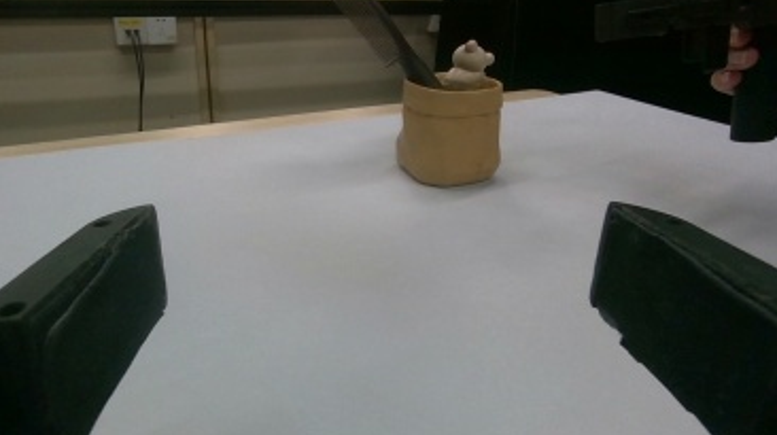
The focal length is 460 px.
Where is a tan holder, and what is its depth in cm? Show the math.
Location: (449, 141)
Edge pixels: (402, 132), (497, 132)
Apparent size = 497 - 402 = 95 px
Actual size: about 7.4 cm
Distance from the camera = focal length * actual size / apparent size = 460 * 7.4 / 95 = 35.8 cm
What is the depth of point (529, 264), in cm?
28.0
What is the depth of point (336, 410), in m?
0.184
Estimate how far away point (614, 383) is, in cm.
20.1
